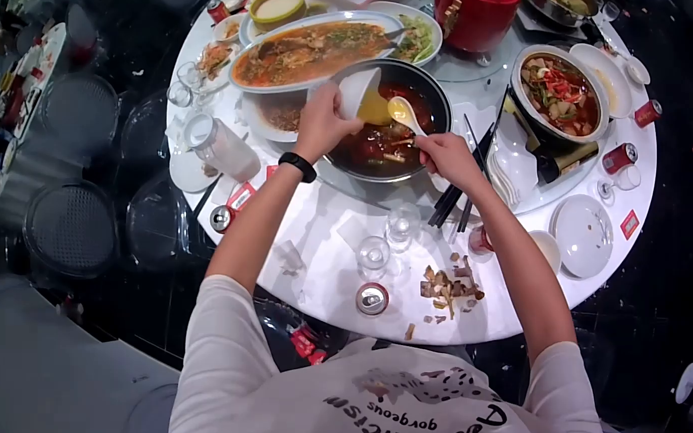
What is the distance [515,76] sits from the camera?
0.541 metres

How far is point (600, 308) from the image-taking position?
49.21 inches

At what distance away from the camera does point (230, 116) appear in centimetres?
81.4

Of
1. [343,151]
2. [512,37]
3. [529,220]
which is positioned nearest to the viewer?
[343,151]

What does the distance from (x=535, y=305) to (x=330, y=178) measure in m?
0.534

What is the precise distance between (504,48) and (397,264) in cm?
72.7

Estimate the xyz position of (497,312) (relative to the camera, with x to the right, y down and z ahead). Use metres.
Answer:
(0.353, 0.223, 0.637)

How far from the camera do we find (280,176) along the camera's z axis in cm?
40.7

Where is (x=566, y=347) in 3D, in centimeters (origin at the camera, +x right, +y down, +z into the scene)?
(25.2, 14.8, 26.2)

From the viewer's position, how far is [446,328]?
647mm

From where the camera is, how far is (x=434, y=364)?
42.4cm

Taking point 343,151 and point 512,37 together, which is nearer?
point 343,151

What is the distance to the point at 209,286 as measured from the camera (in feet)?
1.083

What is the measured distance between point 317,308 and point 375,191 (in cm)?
30.3

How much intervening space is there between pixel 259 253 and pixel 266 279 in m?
0.349

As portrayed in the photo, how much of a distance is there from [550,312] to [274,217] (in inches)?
15.00

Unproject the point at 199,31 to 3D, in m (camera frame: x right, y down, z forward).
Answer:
(-0.560, -0.708, 0.920)

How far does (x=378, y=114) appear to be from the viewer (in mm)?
594

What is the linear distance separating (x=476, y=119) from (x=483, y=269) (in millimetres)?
352

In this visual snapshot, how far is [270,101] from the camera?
2.319ft

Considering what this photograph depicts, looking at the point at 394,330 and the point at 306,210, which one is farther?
the point at 306,210

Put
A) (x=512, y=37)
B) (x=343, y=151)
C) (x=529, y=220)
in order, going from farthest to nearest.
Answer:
(x=512, y=37) → (x=529, y=220) → (x=343, y=151)

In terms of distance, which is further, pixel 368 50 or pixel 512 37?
pixel 512 37
